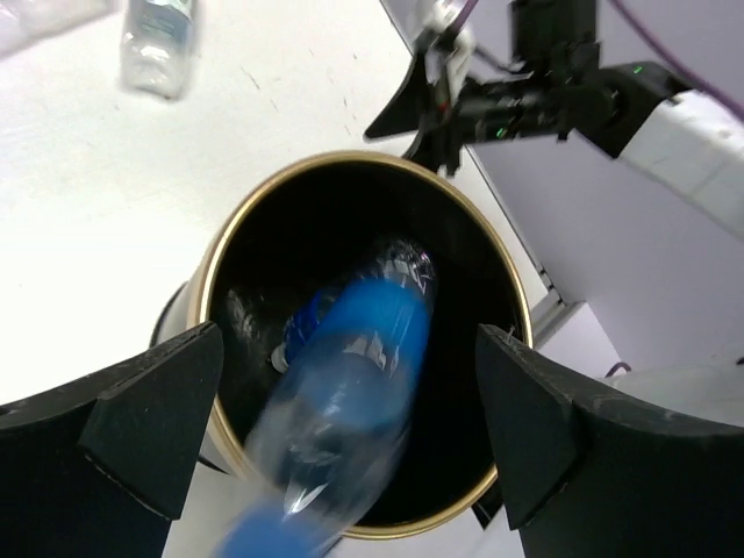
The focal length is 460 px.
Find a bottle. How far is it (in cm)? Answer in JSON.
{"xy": [158, 28], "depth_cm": 47.6}
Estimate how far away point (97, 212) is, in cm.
45.6
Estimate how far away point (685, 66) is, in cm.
53.0
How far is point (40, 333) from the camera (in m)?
0.41
